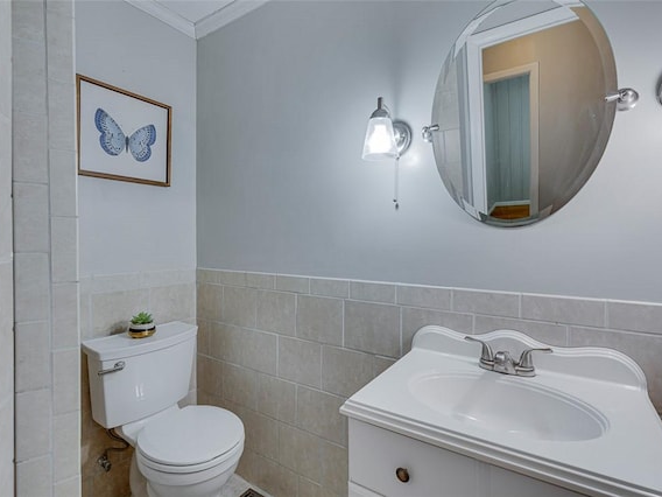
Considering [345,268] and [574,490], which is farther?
[345,268]

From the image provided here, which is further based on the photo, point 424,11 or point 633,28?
point 424,11

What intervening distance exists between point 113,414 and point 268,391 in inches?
25.4

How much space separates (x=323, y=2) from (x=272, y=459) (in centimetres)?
210

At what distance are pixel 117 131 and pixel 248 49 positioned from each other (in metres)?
0.76

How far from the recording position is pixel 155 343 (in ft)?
5.27

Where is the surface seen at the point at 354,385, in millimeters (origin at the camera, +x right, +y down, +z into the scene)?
(99, 559, 1451)

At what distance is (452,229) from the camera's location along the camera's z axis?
124 cm

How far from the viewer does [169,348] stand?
1.66 meters

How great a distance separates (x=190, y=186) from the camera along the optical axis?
2045 mm

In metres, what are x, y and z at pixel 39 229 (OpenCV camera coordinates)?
(-0.40, -0.03, 0.49)

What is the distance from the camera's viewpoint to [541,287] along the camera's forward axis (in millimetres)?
1092

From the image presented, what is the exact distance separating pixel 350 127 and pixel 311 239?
0.51 m

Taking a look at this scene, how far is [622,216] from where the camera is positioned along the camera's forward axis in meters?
0.99

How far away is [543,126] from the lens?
109 centimetres

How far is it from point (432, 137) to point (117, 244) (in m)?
1.50

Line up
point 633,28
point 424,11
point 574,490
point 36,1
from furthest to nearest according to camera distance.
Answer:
point 424,11, point 633,28, point 574,490, point 36,1

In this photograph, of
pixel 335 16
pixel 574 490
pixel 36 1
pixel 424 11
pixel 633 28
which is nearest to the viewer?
pixel 36 1

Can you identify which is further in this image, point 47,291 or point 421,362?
point 421,362

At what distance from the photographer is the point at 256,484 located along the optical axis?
178cm

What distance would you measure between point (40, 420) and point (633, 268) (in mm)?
1334

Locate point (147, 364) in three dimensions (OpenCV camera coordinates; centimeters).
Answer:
(-81, 51, 158)

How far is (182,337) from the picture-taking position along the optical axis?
1.72m
